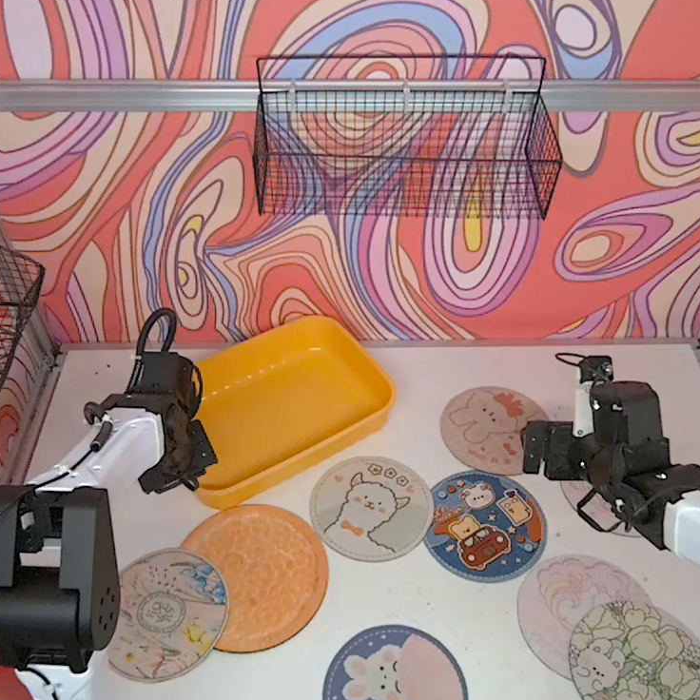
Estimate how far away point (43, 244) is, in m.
1.104
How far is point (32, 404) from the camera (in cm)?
120.7
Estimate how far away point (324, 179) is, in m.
1.029
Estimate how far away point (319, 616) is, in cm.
91.7
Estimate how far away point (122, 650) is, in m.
0.889
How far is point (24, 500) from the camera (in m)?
0.546
